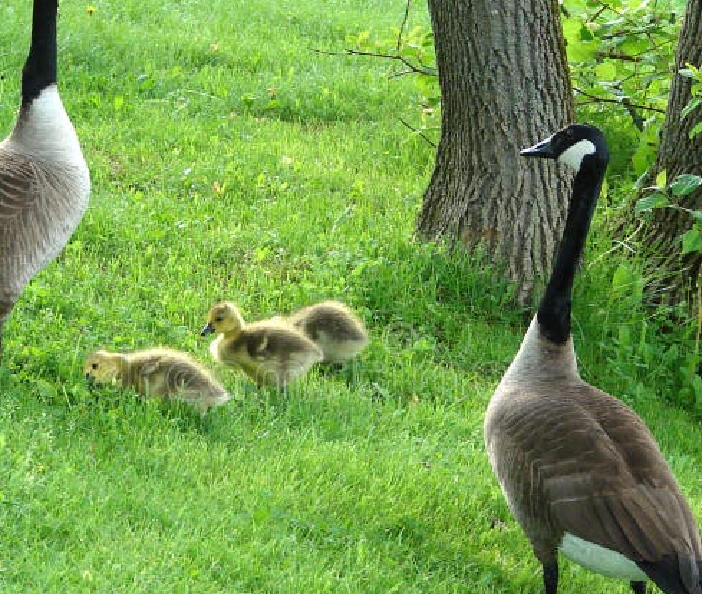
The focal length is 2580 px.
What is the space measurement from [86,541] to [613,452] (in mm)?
2295

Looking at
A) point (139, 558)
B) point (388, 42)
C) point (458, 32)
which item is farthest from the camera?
point (388, 42)

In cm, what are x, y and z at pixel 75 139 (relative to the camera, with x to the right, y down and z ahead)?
(-149, -85, 1397)

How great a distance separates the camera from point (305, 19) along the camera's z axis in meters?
26.5

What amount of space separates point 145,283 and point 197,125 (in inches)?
189

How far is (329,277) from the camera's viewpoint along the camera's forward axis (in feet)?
53.7

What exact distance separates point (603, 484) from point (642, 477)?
214 mm

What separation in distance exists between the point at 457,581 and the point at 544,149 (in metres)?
2.40

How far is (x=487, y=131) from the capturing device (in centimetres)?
1680

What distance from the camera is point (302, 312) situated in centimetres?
1433

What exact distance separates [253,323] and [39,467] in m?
3.11

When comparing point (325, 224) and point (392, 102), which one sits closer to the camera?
point (325, 224)

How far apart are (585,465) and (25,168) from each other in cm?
385

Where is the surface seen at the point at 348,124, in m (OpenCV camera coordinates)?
(-0.02, -1.46, 21.83)

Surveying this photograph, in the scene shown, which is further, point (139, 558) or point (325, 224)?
point (325, 224)

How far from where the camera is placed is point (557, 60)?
1691 cm

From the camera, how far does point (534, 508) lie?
11.2m

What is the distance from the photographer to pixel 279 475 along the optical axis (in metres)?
12.2

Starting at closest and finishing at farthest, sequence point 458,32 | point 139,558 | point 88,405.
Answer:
1. point 139,558
2. point 88,405
3. point 458,32

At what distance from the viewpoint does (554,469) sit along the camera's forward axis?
1102cm

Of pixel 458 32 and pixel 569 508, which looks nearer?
pixel 569 508

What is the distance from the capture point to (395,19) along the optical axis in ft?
89.8

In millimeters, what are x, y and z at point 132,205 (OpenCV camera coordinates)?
(-1467, -613, 17343)
